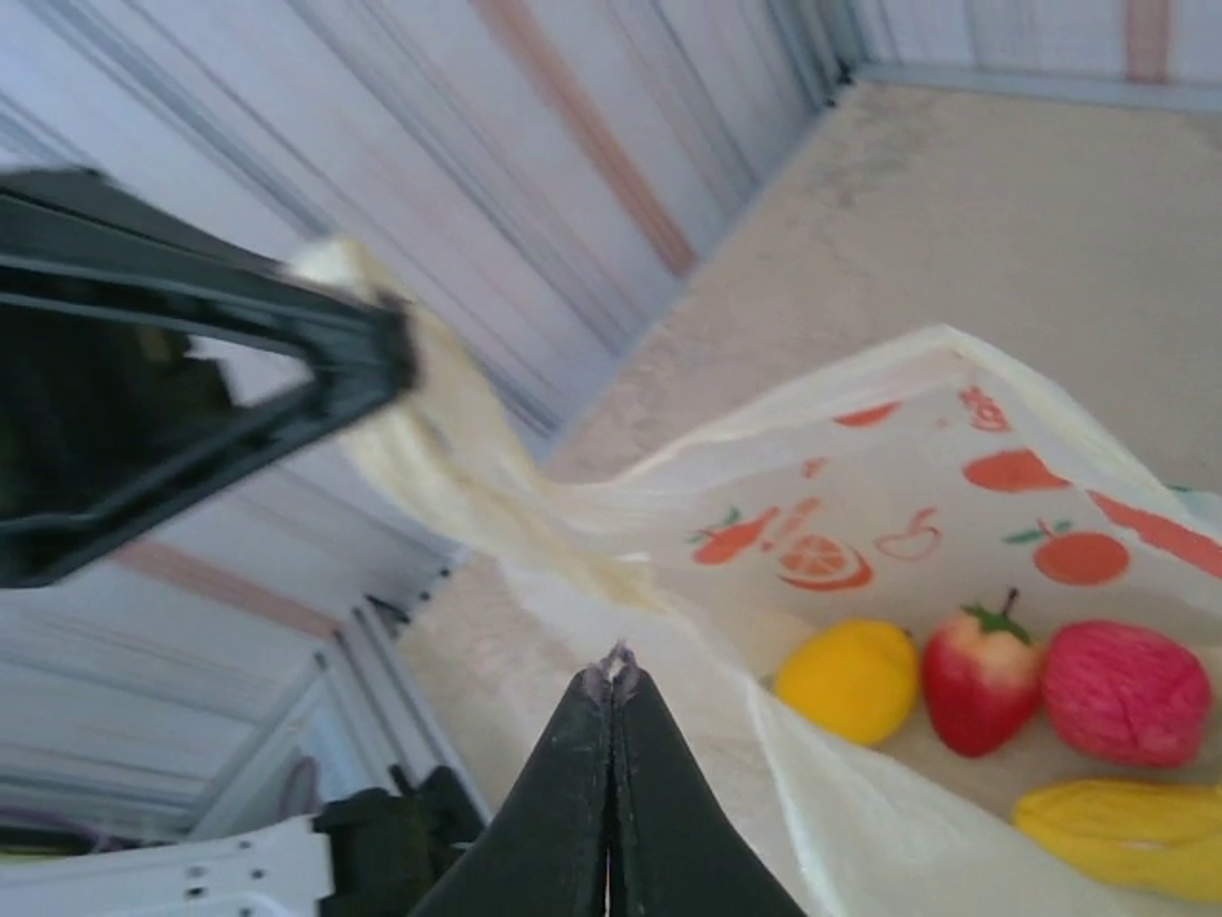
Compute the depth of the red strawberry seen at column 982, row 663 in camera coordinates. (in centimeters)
Approximately 38.7 cm.
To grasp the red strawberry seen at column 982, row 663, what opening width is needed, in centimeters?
Approximately 6.2 cm.
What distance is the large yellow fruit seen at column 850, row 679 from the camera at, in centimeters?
Approximately 40.6 cm.
